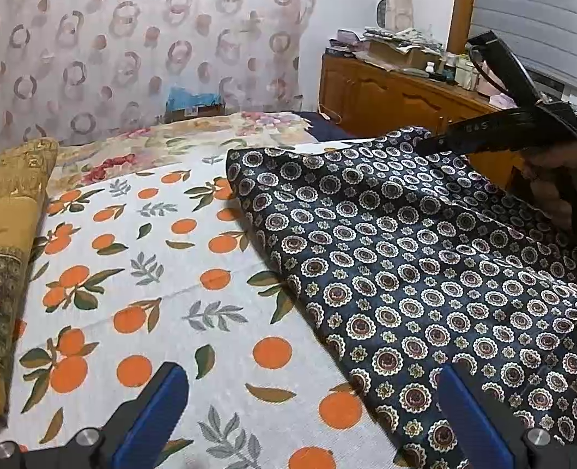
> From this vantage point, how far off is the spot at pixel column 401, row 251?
226 mm
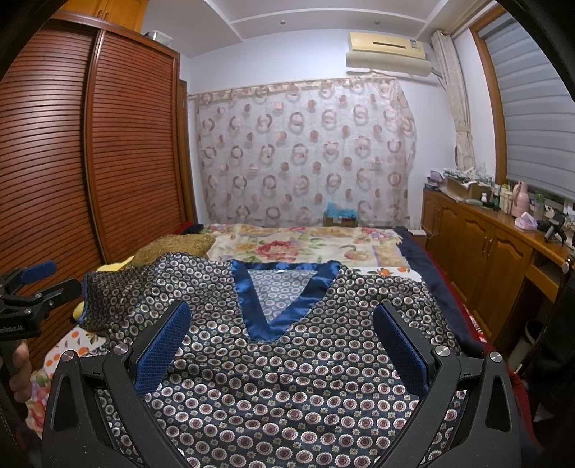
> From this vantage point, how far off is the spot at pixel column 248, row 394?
215 mm
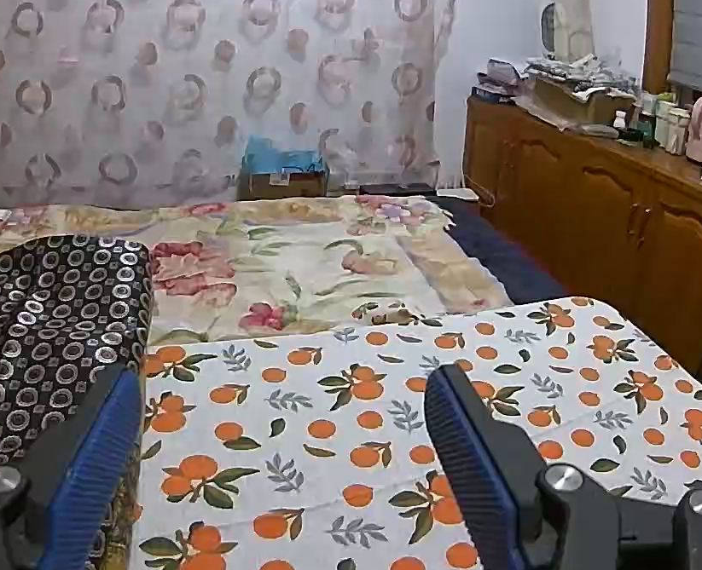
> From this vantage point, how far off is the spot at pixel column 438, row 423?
109 mm
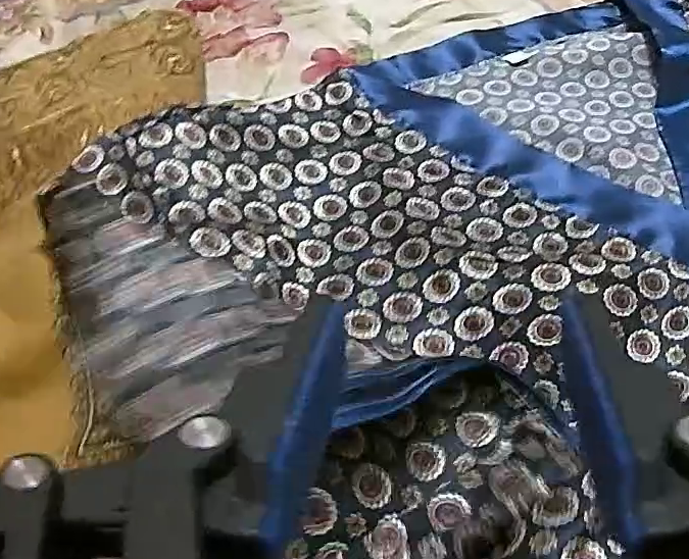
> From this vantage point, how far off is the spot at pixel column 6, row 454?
213 mm
